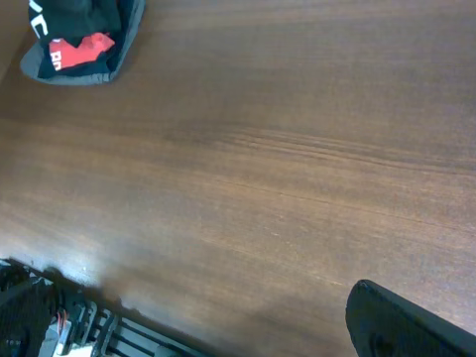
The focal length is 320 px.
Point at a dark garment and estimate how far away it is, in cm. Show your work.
Location: (74, 18)
Endpoints: (31, 21), (120, 21)
Apparent size = 120 − 31 = 89 px
Real size ≈ 21.1 cm
Depth = focal length × real size ÷ apparent size = 320 × 21.1 ÷ 89 = 75.9 cm
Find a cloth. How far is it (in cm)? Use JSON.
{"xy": [67, 56], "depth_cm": 75.6}
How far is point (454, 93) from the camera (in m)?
0.457
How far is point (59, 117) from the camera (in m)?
0.793
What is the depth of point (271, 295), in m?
0.456
